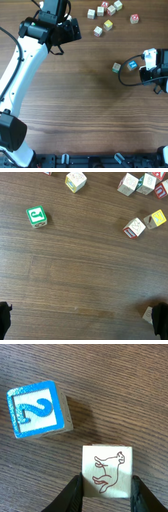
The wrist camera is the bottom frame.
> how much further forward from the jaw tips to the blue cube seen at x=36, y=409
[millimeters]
12
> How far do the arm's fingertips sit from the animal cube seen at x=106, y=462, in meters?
0.016
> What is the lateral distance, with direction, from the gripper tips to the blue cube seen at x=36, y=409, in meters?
left by 0.041
